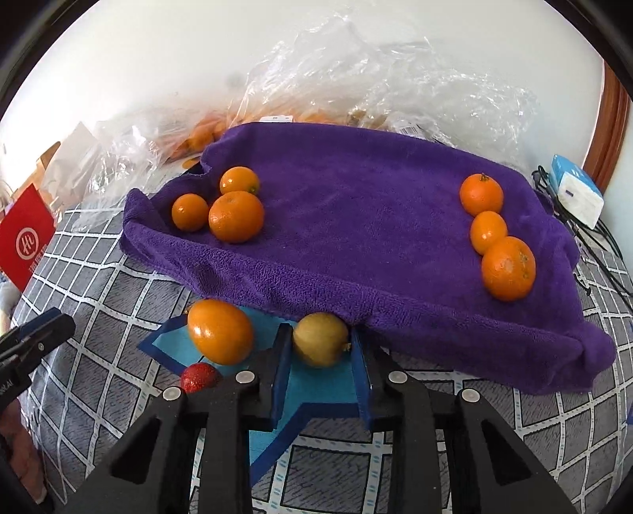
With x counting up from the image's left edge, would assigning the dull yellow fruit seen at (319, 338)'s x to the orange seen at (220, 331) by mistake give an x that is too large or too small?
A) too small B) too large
B
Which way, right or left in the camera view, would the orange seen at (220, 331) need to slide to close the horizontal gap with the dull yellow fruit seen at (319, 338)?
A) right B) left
A
